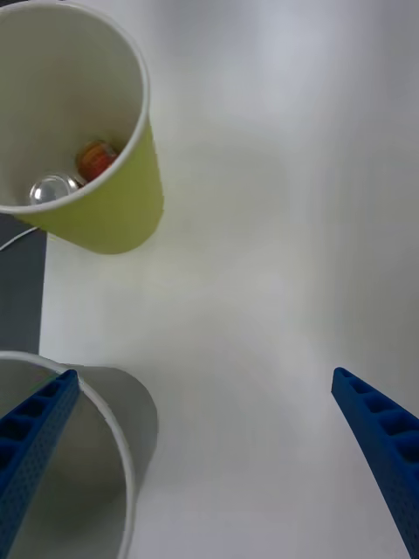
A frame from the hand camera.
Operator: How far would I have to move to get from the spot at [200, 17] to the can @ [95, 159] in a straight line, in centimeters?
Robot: 35.8 centimeters
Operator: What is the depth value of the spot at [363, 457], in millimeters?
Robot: 442 millimeters
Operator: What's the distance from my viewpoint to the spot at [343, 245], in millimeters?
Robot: 503 millimeters
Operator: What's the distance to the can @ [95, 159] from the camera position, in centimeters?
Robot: 46.2 centimeters
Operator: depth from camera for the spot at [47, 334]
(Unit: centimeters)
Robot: 49.3 centimeters
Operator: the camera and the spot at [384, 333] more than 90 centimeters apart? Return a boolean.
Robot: False
